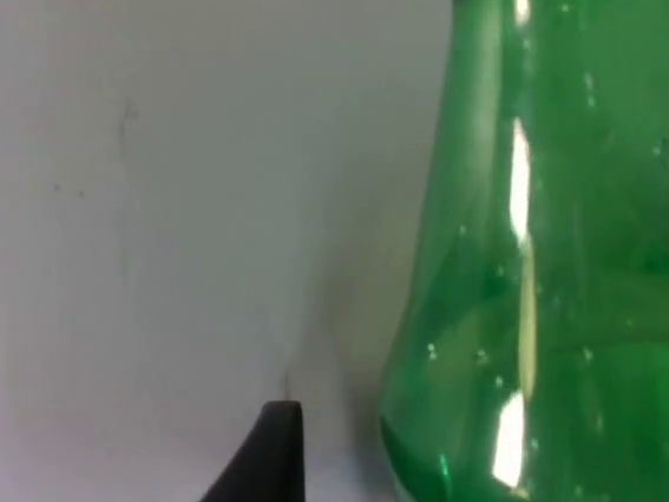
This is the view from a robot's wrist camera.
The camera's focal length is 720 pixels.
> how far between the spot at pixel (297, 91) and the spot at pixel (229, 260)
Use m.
0.029 m
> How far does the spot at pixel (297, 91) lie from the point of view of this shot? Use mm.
112 mm
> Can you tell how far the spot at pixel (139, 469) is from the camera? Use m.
0.125 m
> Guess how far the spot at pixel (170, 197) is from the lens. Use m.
0.113 m
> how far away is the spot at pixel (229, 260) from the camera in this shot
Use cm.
11.7 cm
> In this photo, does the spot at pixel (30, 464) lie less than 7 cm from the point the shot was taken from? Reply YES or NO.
NO
